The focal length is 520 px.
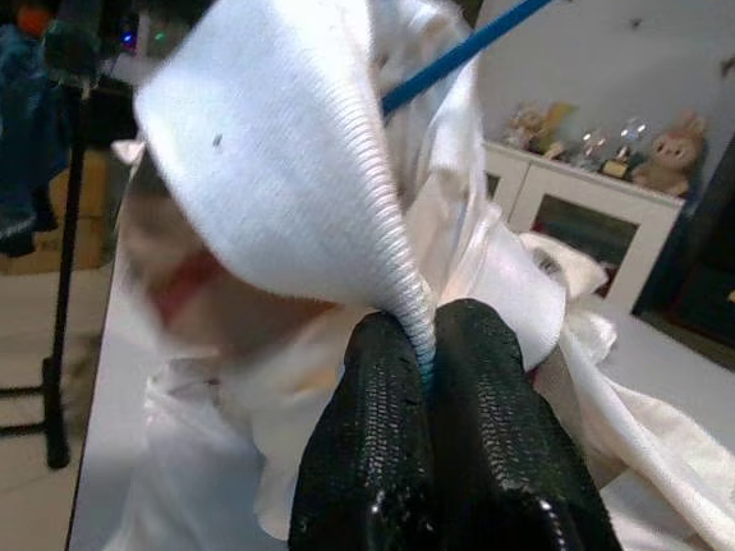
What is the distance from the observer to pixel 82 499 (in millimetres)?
212

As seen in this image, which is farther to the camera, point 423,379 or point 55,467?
point 55,467

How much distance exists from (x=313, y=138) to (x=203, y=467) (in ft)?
0.668

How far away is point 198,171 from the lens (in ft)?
0.338

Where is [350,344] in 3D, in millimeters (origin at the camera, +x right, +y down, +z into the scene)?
(-3, 10, 78)

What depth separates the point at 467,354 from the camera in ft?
0.243

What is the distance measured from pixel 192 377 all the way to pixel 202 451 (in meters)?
0.057

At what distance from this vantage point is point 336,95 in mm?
88

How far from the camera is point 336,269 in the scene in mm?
85

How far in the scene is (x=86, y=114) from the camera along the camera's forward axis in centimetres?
93.7

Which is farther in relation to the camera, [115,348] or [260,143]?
[115,348]

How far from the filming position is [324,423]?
0.211 ft

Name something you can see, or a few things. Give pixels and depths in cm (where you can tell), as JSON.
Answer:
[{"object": "white shirt", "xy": [288, 168], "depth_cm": 9.2}, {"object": "blue hanger", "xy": [478, 44]}]

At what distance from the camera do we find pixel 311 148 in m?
0.089

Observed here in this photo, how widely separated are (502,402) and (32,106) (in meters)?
1.075

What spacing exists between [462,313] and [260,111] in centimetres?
5.5

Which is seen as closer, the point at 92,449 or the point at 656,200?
the point at 92,449

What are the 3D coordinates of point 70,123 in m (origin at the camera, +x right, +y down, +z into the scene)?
(-0.539, -0.277, 0.933)
